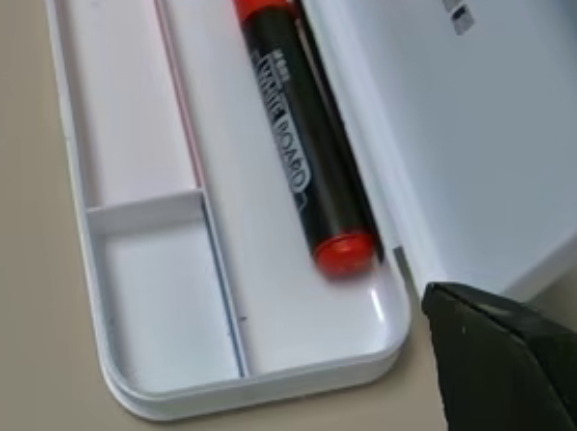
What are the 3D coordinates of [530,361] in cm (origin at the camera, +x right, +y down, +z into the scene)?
(2.7, 1.7, 10.0)

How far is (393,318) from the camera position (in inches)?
9.14

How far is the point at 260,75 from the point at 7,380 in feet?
0.405

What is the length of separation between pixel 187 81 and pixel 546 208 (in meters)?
0.128

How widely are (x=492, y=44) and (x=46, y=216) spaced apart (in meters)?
0.134

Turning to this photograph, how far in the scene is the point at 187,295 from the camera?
0.234m

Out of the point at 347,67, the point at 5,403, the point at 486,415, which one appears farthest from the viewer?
the point at 347,67

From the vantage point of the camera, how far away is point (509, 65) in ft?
0.661

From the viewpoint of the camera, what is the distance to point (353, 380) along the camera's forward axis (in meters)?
0.225

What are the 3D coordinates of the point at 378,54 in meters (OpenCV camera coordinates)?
(0.026, -0.047, 0.255)

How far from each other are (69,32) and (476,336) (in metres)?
0.212

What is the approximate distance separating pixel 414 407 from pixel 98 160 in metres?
0.120

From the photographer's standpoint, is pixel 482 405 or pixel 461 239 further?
pixel 461 239

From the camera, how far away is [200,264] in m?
0.240

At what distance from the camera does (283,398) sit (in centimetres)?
22.4

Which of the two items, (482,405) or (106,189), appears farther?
(106,189)

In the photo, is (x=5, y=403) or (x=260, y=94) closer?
(x=5, y=403)

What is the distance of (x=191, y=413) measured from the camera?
0.217 m

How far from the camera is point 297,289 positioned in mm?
237

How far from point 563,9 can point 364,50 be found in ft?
0.280

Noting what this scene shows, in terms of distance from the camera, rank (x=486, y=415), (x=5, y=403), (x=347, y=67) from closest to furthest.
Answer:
1. (x=486, y=415)
2. (x=5, y=403)
3. (x=347, y=67)

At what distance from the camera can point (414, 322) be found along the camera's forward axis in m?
0.238

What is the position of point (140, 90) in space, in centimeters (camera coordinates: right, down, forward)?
(-4.9, -4.2, 27.0)
